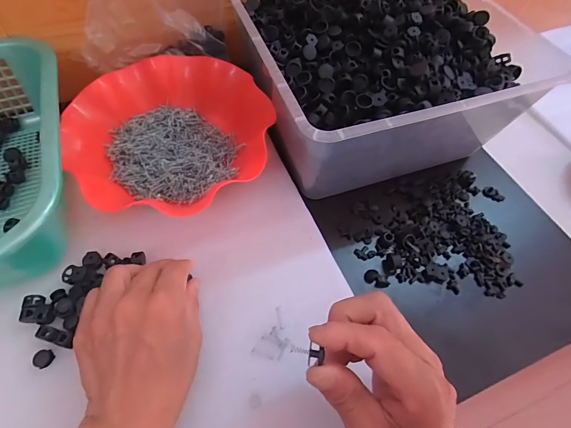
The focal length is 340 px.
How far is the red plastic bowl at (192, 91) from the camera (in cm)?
40.0
